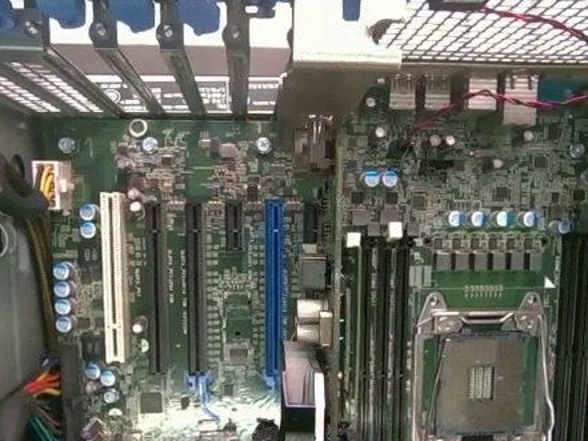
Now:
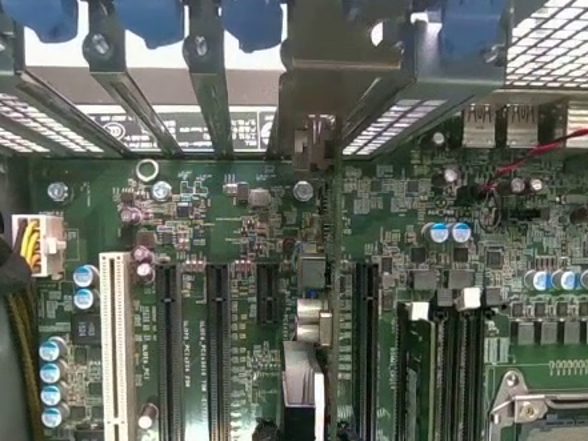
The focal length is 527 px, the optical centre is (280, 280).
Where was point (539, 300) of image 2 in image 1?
[456, 235]
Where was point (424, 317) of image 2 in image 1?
[357, 245]
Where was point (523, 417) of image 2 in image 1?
[441, 330]
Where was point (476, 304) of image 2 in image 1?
[399, 235]
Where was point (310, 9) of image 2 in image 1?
[240, 6]
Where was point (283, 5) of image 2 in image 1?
[220, 3]
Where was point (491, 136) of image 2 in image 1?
[412, 100]
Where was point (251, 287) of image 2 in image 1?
[222, 222]
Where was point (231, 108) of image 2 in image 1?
[197, 78]
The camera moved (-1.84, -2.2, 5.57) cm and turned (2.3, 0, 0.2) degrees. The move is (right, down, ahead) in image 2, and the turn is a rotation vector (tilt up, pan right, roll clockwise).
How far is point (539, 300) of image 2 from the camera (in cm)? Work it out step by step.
Same point in image 1: (456, 235)
Lens distortion: small
Corrected for the turn = (456, 235) rotated by (-2.3, 0, -0.2) degrees = (455, 256)
Disparity in x = 455 - 539 = -84 px
Pixels from centre = 455 - 280 = 175 px
Depth = (focal length * move right - pixels from centre * move ahead) / disparity = (527 * (-1.84) - 175 * 5.57) / (-84) = (-969.68 - 974.75) / (-84) = -1944.43 / (-84) = 23.1 cm
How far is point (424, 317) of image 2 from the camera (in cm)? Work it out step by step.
Same point in image 1: (357, 245)
Lens distortion: small
Corrected for the turn = (357, 245) rotated by (-2.3, 0, -0.2) degrees = (357, 266)
Disparity in x = 357 - 424 = -67 px
Pixels from centre = 357 - 280 = 77 px
Depth = (focal length * move right - pixels from centre * move ahead) / disparity = (527 * (-1.84) - 77 * 5.57) / (-67) = (-969.68 - 428.89) / (-67) = -1398.57 / (-67) = 20.9 cm
